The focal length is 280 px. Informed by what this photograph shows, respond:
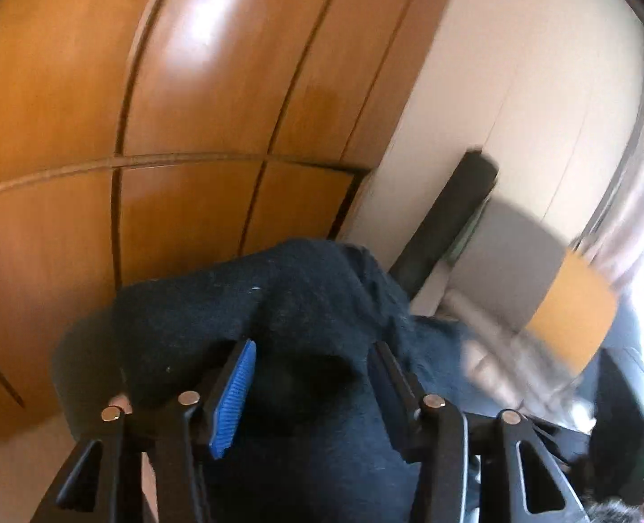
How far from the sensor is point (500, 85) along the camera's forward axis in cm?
84.2

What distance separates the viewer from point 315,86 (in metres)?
0.63

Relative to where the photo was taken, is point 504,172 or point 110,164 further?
point 504,172

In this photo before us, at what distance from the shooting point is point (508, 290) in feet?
2.72

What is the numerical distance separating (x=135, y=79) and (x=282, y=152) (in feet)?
1.46

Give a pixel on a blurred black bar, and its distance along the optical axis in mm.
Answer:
(447, 216), 985 mm

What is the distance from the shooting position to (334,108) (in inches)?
29.37

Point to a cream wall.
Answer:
[519, 73]

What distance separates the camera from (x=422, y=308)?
0.69 m

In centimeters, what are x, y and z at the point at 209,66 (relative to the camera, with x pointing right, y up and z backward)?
(-19.7, 35.7, -37.9)

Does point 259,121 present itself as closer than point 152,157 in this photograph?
No

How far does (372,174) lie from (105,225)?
3.833 ft

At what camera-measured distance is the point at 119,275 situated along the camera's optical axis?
46.2 centimetres

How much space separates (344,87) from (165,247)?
2.205 ft

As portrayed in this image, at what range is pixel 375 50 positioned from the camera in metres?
0.70

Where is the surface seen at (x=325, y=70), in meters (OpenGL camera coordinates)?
(0.014, 0.515, -0.614)

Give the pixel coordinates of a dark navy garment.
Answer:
[308,301]

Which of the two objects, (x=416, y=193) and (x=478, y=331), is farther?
(x=416, y=193)

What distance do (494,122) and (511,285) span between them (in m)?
0.70

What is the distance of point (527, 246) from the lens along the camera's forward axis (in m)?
0.81
